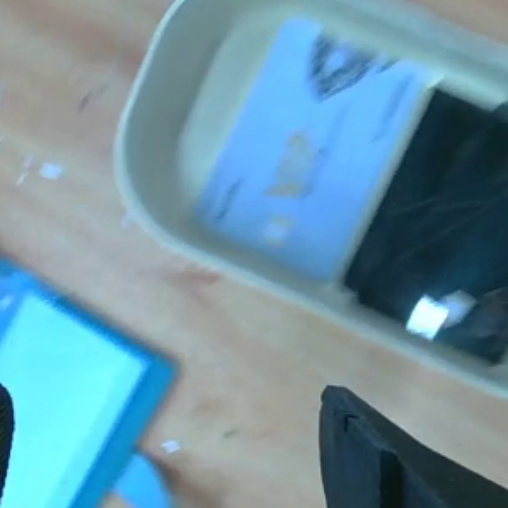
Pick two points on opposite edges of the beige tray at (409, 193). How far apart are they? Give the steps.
Actual size ≈ 11.4 cm
Edge pixels: (354, 330), (473, 34)
Size in pixels = √((473 − 354)² + (330 − 34)²) = 319 px
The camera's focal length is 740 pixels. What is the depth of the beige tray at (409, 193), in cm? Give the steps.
Distance = focal length × actual size ÷ size in pixels = 740 × 11.4 ÷ 319 = 26.4 cm
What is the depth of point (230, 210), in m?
0.291
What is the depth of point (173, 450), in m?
0.313
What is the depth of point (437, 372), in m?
0.291
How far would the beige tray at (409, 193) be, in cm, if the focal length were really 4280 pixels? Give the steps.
Distance = focal length × actual size ÷ size in pixels = 4280 × 11.4 ÷ 319 = 153.0 cm
